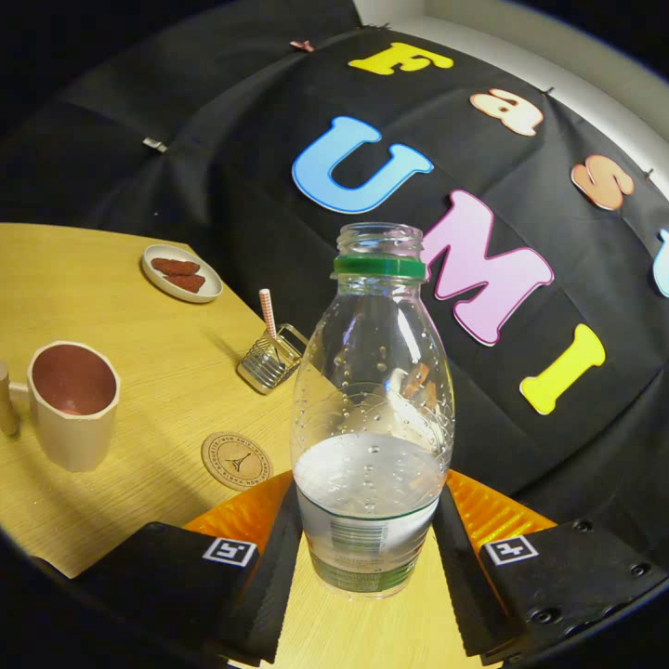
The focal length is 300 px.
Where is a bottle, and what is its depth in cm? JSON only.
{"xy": [373, 391], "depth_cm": 9.2}
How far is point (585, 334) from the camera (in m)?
0.66
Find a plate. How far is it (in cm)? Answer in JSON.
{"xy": [166, 252], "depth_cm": 61.4}
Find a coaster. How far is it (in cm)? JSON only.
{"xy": [237, 463], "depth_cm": 28.8}
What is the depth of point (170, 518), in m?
0.18
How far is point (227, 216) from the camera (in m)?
0.71
